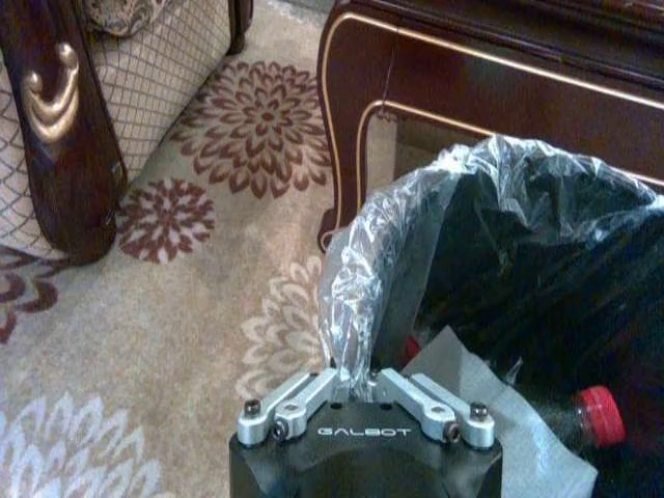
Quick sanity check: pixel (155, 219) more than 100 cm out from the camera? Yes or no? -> No
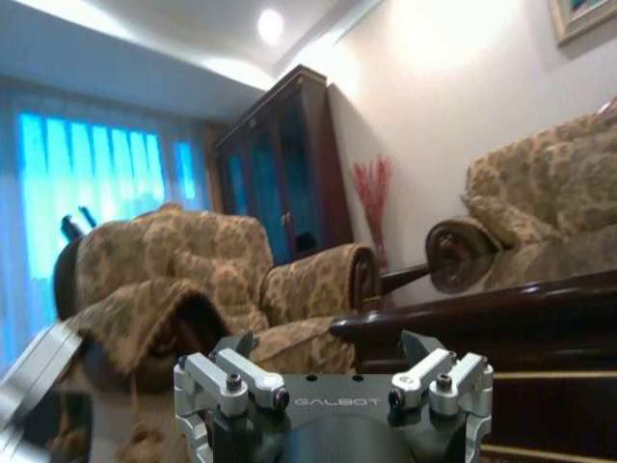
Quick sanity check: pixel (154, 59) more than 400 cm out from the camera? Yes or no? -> No
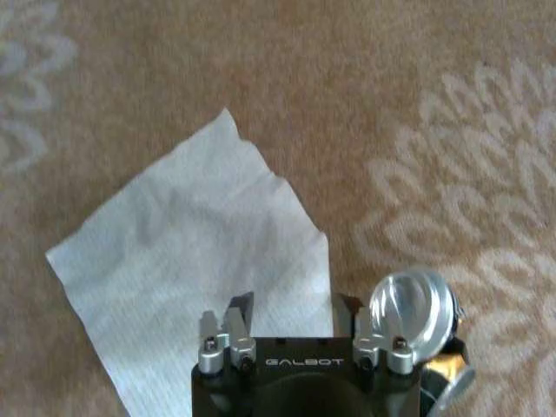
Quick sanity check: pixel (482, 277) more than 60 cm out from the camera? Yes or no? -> No
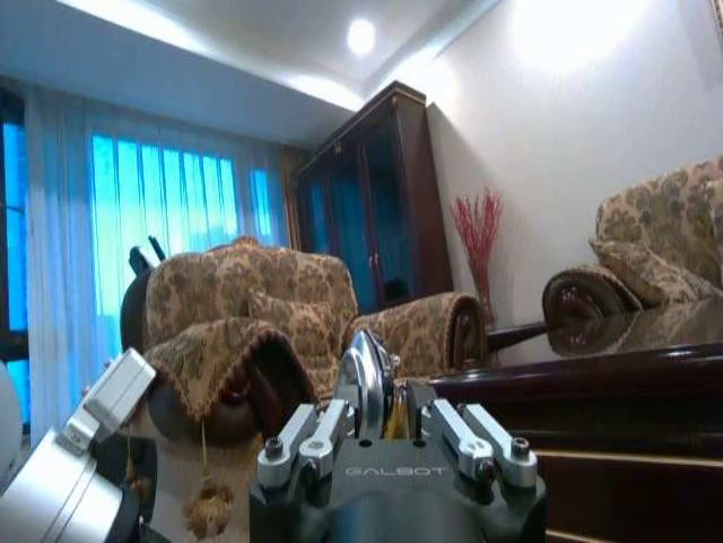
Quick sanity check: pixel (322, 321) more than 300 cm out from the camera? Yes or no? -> No
